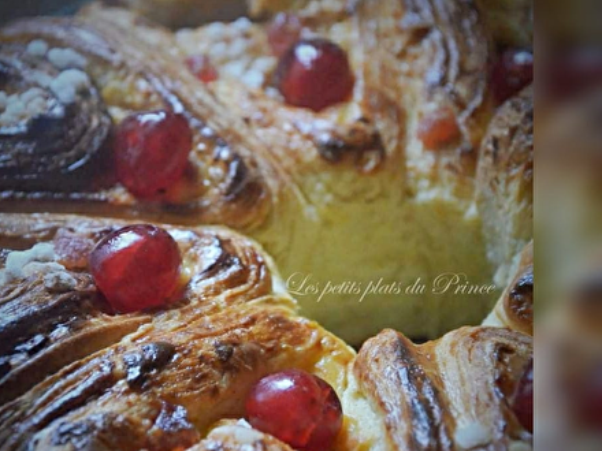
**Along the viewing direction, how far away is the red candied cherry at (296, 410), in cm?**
23

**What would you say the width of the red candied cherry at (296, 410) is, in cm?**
2

